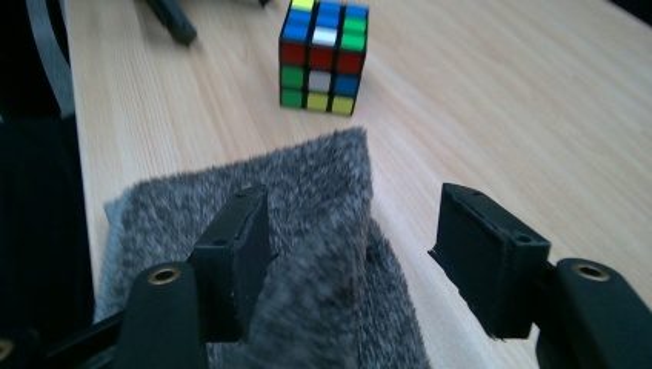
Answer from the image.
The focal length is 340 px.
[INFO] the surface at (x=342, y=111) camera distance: 255 millimeters.
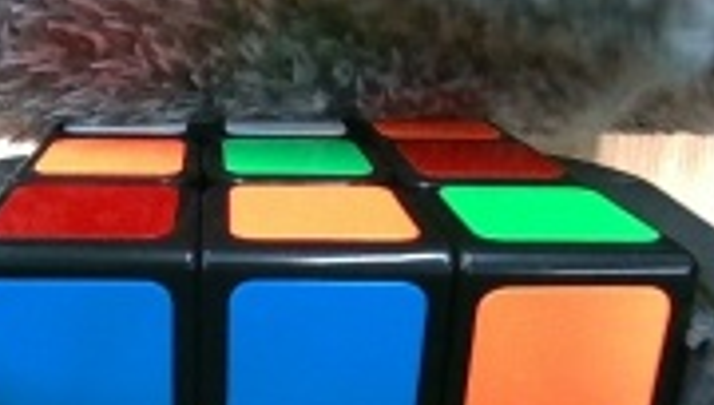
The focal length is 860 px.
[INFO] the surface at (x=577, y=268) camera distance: 76 millimeters.
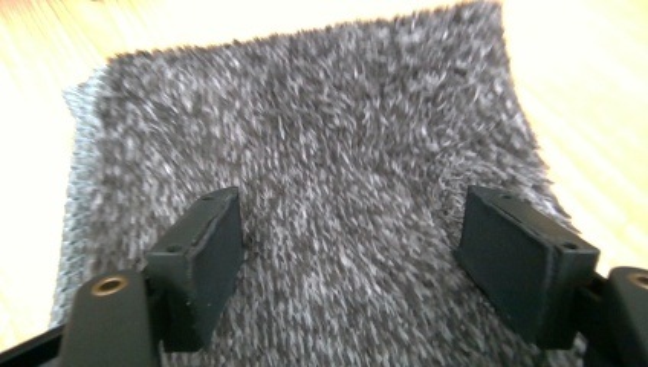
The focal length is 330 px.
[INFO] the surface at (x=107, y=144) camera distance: 106 millimeters.
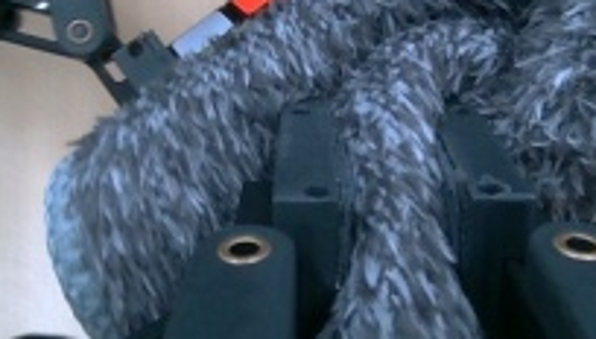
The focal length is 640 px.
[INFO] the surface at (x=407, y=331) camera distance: 64 millimeters.
